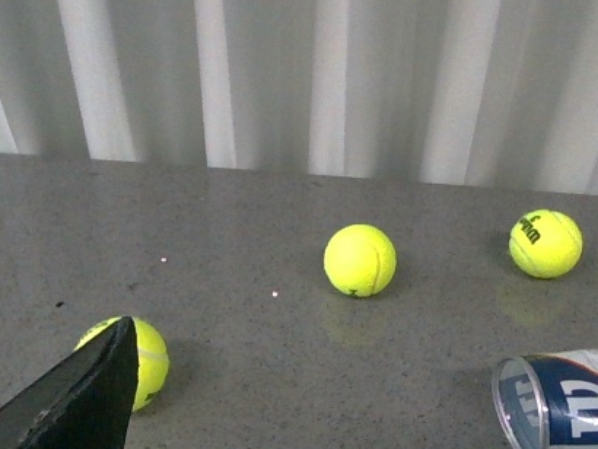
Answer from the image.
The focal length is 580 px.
> I need the depth offset of pixel x=547, y=188 relative to pixel x=466, y=26, please. Report lengths in m.
roughly 0.112 m
> Is pixel x=552, y=107 nearer to the point the photo was taken from than pixel x=188, y=327? Reply YES or NO.
NO
> Which is further off, pixel x=324, y=245 or pixel x=280, y=394?
pixel x=324, y=245
> I need the actual distance from pixel x=547, y=188 to pixel x=324, y=245, not the on-screen one. Report lengths in m.
roughly 0.338 m
> In the actual world, pixel x=466, y=26 is how far from pixel x=280, y=394? Report lengths in m.
roughly 0.453 m
> What's the distance to pixel x=161, y=73 from the camera position? Report lengths in m.
roughly 0.746 m
